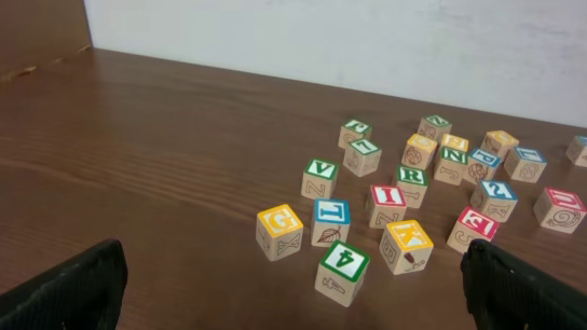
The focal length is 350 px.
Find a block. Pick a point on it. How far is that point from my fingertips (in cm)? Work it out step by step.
Where the fingertips would meet: pixel (288, 260), depth ~ 9.5 cm
Block: pixel (343, 265), depth ~ 25.9 cm
Ahead = object depth - fingertip depth = 25.9 - 9.5 = 16.4 cm
Right of the fingertips ~ 3.9 cm
Down from the fingertips ~ 6.2 cm
Total distance = sqrt(ahead**2 + right**2 + down**2) = sqrt(16.4**2 + 3.9**2 + 6.2**2) = 18.0 cm
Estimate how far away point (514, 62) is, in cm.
54.1
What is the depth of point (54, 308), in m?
0.07
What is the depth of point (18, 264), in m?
0.27
